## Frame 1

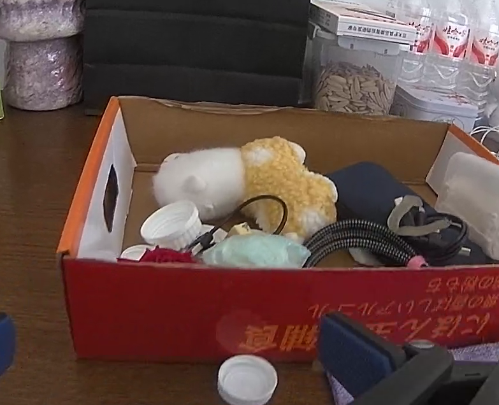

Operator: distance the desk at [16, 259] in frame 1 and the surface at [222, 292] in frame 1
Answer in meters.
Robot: 0.169
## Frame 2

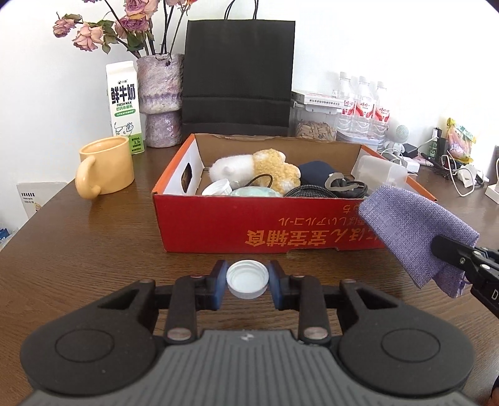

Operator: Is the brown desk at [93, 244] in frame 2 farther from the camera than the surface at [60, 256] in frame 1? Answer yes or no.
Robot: Yes.
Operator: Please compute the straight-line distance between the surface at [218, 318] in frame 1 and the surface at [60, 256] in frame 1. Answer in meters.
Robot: 0.081
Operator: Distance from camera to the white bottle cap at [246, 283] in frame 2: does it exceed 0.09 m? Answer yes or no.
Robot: Yes.
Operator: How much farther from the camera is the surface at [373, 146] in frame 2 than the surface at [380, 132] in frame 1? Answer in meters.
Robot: 0.084
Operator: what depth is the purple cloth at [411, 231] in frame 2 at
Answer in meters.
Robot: 0.165
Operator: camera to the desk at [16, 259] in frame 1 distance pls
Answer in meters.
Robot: 0.298
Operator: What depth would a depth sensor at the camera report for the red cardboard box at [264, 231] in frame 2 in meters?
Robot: 0.225
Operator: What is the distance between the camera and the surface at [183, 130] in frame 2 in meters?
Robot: 0.533
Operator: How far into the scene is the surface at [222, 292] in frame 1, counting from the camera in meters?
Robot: 0.215
